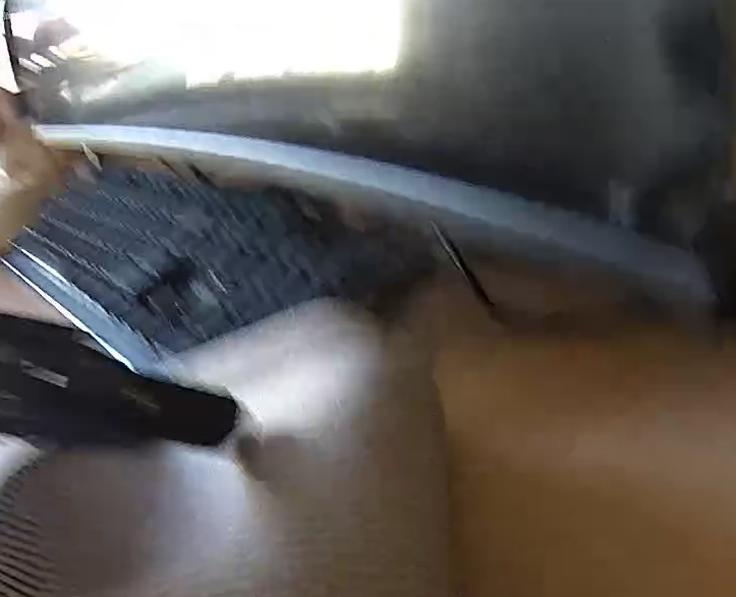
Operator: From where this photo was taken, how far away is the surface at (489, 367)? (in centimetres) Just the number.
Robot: 36.0
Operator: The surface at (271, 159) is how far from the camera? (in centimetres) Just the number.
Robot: 40.6
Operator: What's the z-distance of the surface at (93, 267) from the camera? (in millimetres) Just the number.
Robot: 513
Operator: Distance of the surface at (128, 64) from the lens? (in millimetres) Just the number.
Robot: 520
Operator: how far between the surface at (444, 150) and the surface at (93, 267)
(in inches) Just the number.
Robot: 12.3
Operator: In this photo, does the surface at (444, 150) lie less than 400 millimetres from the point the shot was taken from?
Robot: Yes
